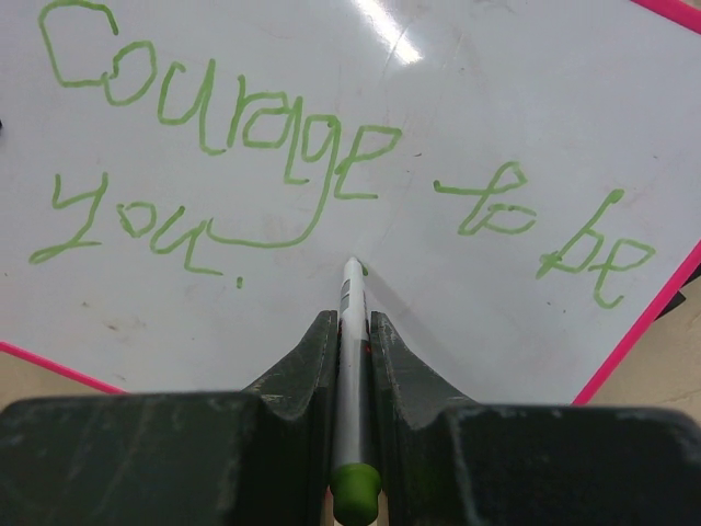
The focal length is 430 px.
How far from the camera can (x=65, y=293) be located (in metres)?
0.230

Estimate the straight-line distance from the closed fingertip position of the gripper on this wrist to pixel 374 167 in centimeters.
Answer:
7.6

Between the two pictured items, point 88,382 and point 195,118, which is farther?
point 88,382

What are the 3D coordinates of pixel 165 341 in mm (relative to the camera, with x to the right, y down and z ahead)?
(-106, 39, 236)

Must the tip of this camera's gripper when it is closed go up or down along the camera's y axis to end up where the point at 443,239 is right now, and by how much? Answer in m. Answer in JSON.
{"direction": "up", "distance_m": 0.032}

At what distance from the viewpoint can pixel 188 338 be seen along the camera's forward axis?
233mm

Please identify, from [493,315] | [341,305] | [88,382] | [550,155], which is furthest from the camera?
[88,382]

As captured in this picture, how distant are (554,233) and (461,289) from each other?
4.9cm

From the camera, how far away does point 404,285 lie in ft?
0.689

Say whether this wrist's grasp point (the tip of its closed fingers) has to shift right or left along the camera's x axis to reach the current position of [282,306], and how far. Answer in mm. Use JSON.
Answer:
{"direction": "left", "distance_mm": 38}

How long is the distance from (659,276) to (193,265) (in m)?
0.225

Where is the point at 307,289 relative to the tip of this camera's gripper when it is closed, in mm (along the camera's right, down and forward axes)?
(-25, -8, 67)

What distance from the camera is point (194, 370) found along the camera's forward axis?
0.789 ft

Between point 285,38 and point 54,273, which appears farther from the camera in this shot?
point 54,273

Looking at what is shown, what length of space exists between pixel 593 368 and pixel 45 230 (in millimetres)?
288

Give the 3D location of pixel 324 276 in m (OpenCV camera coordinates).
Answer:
(-0.017, 0.003, 0.213)

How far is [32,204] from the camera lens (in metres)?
0.212

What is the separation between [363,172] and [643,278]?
5.49 inches

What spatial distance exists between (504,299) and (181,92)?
17.5 cm

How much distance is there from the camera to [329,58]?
0.574ft

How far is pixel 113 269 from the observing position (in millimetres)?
222

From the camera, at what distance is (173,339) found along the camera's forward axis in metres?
0.234

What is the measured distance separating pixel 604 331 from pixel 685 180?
0.077 metres

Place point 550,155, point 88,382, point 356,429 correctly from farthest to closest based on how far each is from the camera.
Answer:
point 88,382 > point 550,155 > point 356,429

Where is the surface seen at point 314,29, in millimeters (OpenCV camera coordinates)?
(-18, -96, 171)

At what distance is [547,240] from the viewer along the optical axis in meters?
0.196
